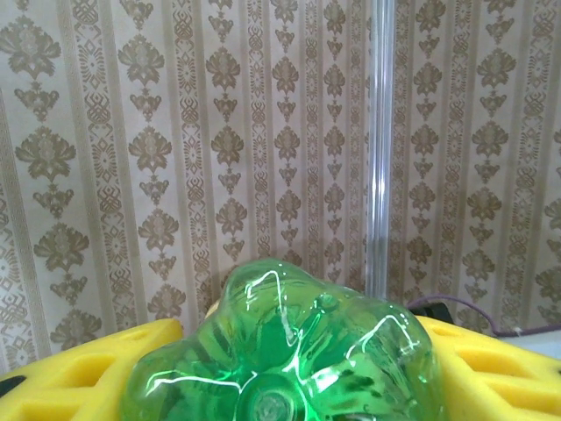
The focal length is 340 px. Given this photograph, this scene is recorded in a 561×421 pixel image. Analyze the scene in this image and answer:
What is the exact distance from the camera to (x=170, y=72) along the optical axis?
55.0 centimetres

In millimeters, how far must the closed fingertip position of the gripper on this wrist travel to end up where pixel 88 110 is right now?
516

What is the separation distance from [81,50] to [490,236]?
803mm

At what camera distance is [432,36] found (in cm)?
74.3

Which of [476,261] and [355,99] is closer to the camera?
[476,261]

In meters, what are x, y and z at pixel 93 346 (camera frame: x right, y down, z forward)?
(-0.043, 0.031, 0.077)

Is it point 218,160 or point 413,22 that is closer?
point 218,160

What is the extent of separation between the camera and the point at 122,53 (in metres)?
0.502

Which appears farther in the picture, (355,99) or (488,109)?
(355,99)

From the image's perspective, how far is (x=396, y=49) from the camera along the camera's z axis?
0.814m

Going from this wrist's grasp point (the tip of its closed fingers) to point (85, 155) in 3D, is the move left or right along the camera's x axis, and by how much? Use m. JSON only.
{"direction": "left", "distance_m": 0.290}

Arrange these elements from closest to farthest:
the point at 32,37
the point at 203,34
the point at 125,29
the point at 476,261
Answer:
the point at 32,37 < the point at 125,29 < the point at 203,34 < the point at 476,261

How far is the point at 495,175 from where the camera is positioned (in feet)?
2.252

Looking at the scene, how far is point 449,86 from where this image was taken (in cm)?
73.2

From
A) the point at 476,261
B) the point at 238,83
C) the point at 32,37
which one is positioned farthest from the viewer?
the point at 476,261

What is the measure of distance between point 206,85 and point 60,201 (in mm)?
296

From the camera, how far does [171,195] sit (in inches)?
22.90

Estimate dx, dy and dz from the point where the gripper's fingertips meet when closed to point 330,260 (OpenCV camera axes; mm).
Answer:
(114, 87, 756)

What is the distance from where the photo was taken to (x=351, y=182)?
2.817 feet

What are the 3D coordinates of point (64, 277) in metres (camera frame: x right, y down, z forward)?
(-0.324, 0.098, 0.500)

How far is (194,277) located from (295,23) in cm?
54.1

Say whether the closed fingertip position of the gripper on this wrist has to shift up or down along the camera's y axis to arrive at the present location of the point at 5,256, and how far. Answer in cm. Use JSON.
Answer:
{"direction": "down", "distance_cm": 2.7}

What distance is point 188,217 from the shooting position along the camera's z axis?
1.990 feet

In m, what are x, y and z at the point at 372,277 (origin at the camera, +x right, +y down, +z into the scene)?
(0.248, 0.185, 0.948)

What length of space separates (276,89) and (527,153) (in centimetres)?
49.5

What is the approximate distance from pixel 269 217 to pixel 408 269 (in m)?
0.412

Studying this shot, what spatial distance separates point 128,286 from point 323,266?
45.2 centimetres
